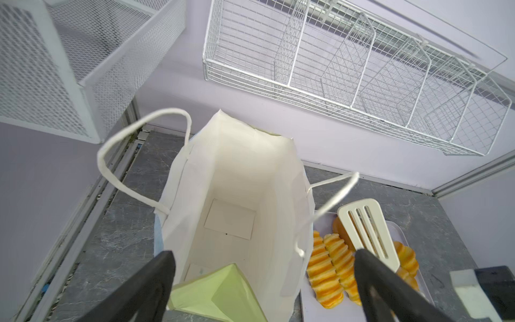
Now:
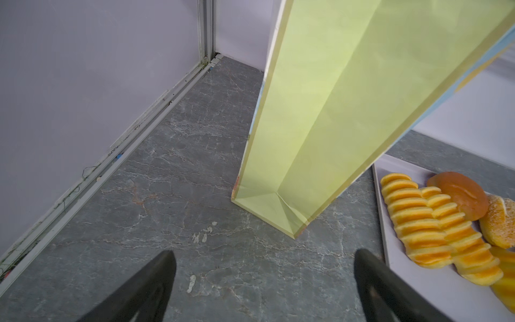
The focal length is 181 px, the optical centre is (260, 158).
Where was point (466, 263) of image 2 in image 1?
[352, 293]
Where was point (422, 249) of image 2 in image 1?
[324, 297]
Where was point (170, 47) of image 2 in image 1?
[86, 149]
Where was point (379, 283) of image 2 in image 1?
on the gripper
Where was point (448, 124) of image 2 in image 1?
[348, 162]
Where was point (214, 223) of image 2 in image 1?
out of view
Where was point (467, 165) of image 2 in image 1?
[362, 193]
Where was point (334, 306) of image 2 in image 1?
out of view
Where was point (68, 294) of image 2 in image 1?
out of view
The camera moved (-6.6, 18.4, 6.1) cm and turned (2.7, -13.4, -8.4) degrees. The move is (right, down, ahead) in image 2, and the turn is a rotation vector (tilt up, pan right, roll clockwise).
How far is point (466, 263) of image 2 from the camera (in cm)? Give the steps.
In image 1: (352, 293)
Lens distortion: small, but non-square pixels can throw off triangulation
Depth by eye ≈ 27.5 cm
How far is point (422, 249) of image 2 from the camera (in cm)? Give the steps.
In image 1: (324, 297)
Lens distortion: small, but non-square pixels can throw off triangulation
Depth by eye ≈ 26.6 cm
